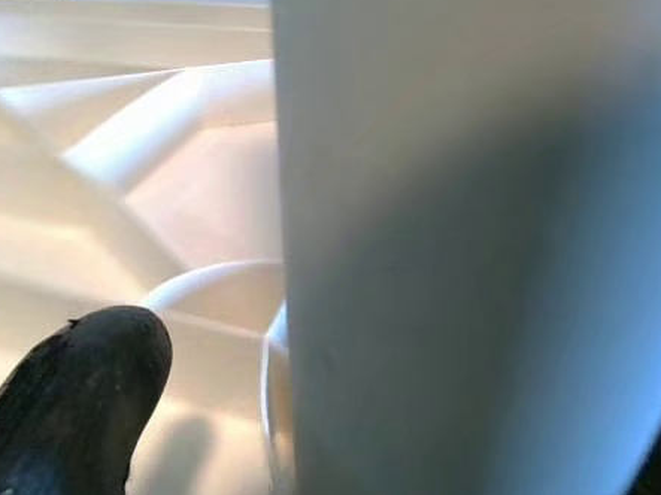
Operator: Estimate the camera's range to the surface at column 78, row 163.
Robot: 210 millimeters.
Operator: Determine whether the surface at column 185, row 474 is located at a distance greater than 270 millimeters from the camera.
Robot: No.
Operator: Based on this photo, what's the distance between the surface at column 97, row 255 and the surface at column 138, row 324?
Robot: 109 millimeters.
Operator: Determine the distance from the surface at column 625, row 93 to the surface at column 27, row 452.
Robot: 62 millimeters.
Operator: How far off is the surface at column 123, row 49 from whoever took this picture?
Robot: 324 millimeters.
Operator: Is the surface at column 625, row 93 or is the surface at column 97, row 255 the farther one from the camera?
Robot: The surface at column 97, row 255.
